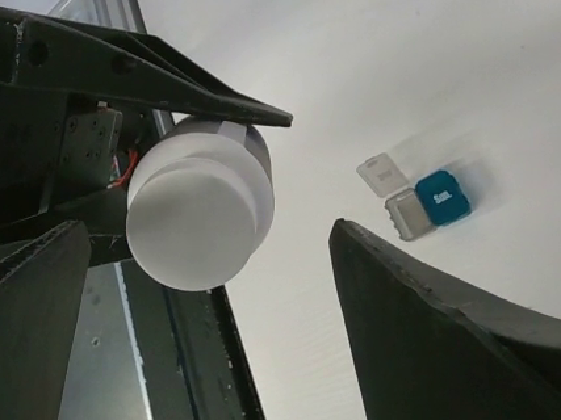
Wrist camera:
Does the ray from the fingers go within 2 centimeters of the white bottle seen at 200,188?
yes
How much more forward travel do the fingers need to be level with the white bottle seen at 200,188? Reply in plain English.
1.0 centimeters ahead.
